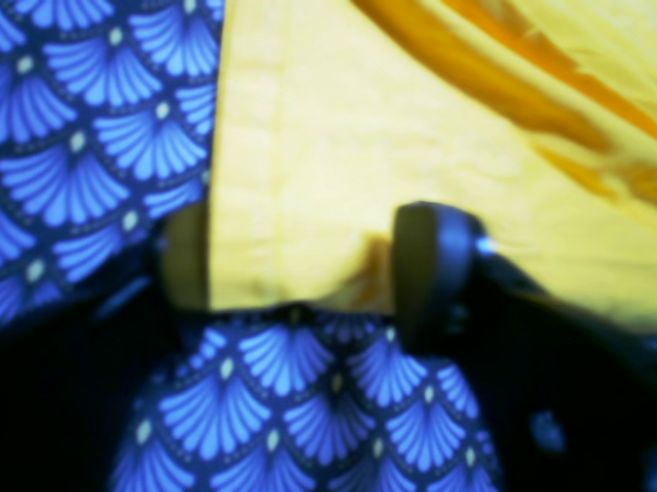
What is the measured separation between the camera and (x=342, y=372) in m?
0.13

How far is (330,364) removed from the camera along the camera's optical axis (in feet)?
0.42

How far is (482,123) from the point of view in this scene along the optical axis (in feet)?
0.50

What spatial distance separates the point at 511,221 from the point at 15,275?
0.17 m

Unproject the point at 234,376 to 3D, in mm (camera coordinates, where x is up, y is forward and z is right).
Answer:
(-41, 115, -30)

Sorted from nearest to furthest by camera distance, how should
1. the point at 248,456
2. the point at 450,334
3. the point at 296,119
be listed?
the point at 450,334 → the point at 248,456 → the point at 296,119

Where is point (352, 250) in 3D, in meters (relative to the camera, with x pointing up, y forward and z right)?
(-0.001, 0.116, 0.007)

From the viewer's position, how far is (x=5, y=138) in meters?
0.10

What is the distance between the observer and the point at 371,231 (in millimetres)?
121

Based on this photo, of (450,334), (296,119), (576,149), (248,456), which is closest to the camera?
(450,334)

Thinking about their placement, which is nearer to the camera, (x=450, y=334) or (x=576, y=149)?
(x=450, y=334)

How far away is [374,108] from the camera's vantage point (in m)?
0.14

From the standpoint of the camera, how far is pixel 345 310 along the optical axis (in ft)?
0.41

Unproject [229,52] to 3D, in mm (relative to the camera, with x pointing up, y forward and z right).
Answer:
(72, 136, -37)

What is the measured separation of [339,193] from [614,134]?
0.400 feet

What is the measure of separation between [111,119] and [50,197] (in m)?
0.03

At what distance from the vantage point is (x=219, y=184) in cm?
11.8

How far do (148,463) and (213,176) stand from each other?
8.8cm

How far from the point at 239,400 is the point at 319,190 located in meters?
0.07

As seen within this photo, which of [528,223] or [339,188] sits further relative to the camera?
[528,223]

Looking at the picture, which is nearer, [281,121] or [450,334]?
[450,334]

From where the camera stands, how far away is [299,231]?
113mm

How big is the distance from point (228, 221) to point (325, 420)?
7.3cm
